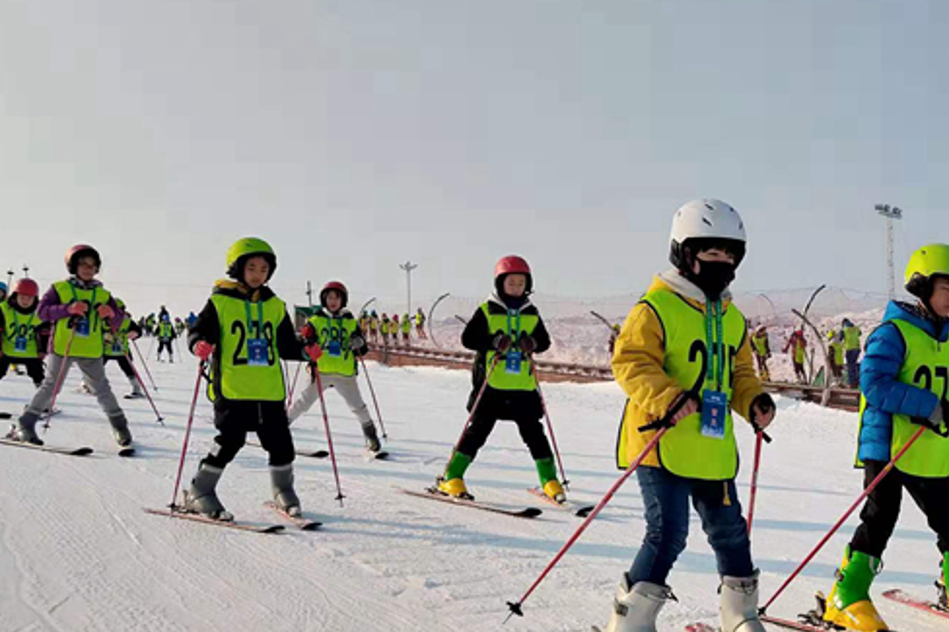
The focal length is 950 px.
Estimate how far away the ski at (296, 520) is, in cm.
672.1
